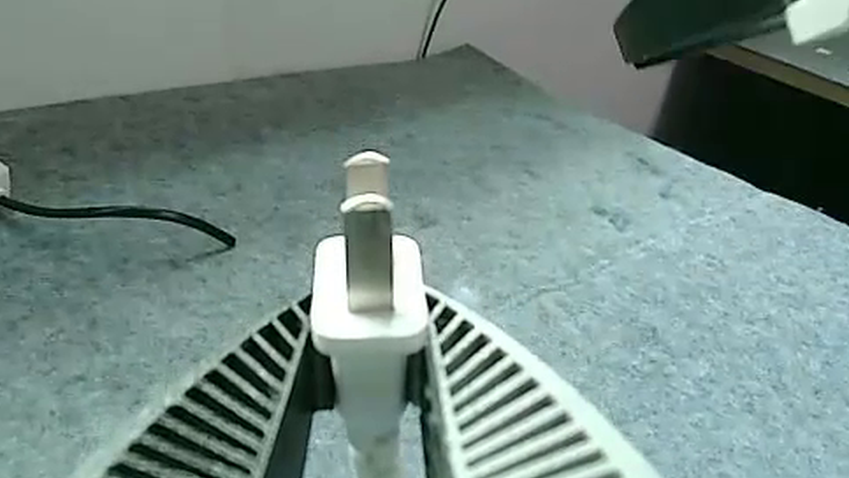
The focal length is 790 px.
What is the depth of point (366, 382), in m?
0.118
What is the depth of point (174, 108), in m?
0.619
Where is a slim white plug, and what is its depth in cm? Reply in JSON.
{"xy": [368, 287], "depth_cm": 11.6}
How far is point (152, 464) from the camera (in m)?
0.090
